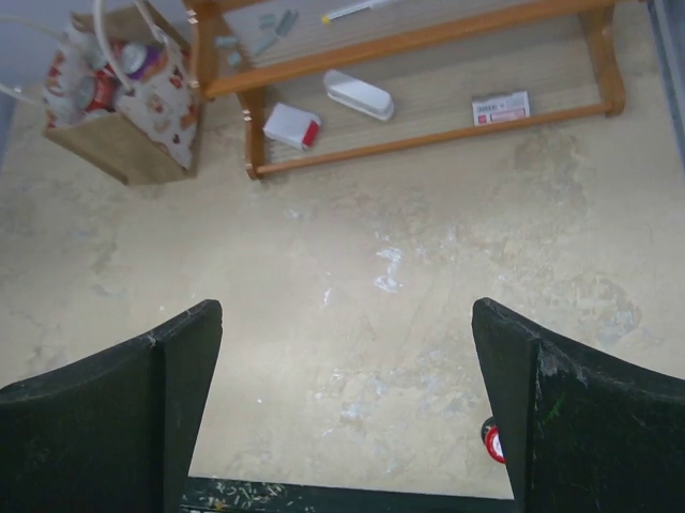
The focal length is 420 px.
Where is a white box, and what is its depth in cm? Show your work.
Location: (498, 107)
Endpoints: (473, 112), (528, 103)
Apparent span = √((528 - 473)² + (112 - 103)²) = 56 px
Physical span ≈ 6.8 cm
Distance from the camera = focal length × physical span / apparent span = 420 × 6.8 / 56 = 51.0 cm
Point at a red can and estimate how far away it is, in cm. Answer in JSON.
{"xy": [93, 95], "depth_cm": 60.7}
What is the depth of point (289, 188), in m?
0.616
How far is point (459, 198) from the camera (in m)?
0.546
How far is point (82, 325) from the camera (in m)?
0.654
